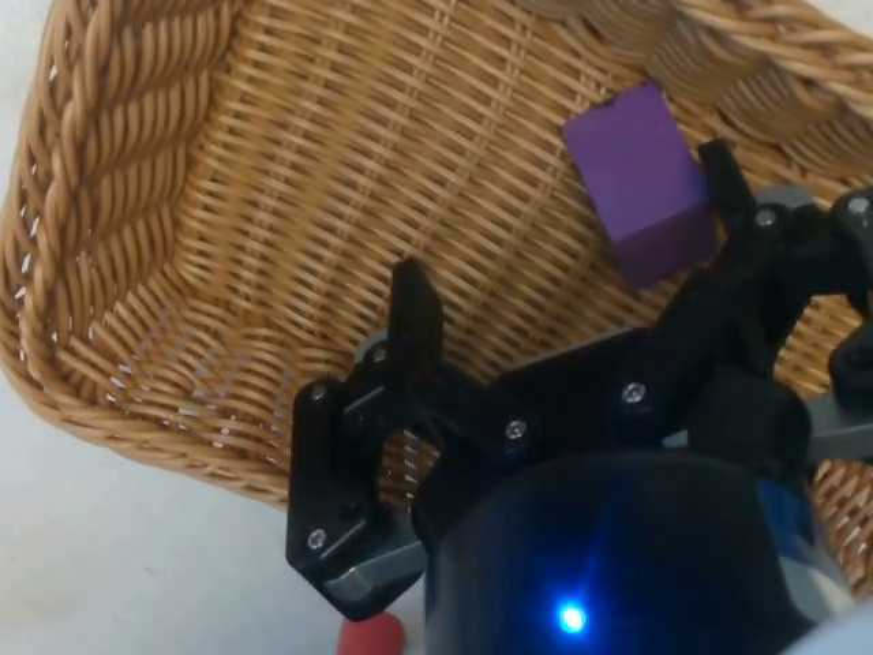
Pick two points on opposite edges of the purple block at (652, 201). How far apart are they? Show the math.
Physical span ≈ 5.4 cm
Edge pixels: (610, 103), (682, 269)
Apparent span = √((682 - 610)² + (269 - 103)²) = 181 px
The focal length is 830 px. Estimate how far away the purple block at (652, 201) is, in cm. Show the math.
Distance = focal length · physical span / apparent span = 830 · 5.4 / 181 = 24.8 cm
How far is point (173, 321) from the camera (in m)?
0.274
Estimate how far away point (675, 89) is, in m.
0.244
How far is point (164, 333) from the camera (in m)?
0.270
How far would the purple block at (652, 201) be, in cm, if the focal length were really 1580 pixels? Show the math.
Distance = focal length · physical span / apparent span = 1580 · 5.4 / 181 = 47.1 cm
